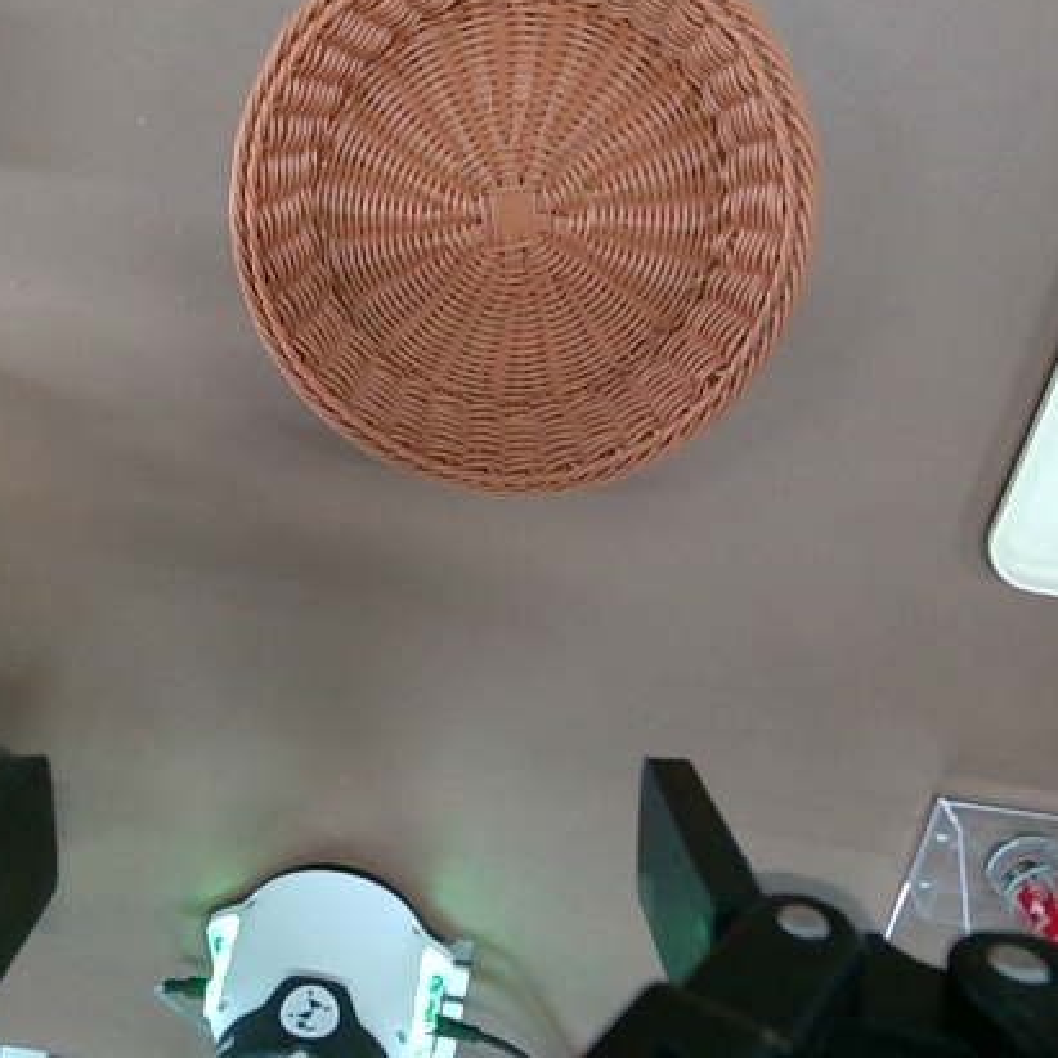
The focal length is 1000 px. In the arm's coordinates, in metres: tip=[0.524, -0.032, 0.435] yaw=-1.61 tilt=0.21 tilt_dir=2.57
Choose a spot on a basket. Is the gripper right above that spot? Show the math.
Basket: pixel (523, 220)
Where the gripper would land: (481, 293)
Error right in the image ≈ 0.022 m
Error up in the image ≈ 0.040 m
Image right, in the arm's axes = (cos(yaw), sin(yaw)) = (cos(-1.61), sin(-1.61)) = (-0.039, -0.999)
Image up, in the arm's axes = (-sin(yaw), cos(yaw)) = (0.999, -0.039)
Move = error right × image right + error up × image up = 0.022 × (-0.039, -0.999) + 0.040 × (0.999, -0.039) = (0.039, -0.024) m
Goal = tip + move = (0.524, -0.032) + (0.039, -0.024) = (0.563, -0.056) m
Length of the move = √(0.039² + (-0.024)²) = 0.046 m
Lined up (within 0.02 m)? 0.046 ≥ 0.02, so no
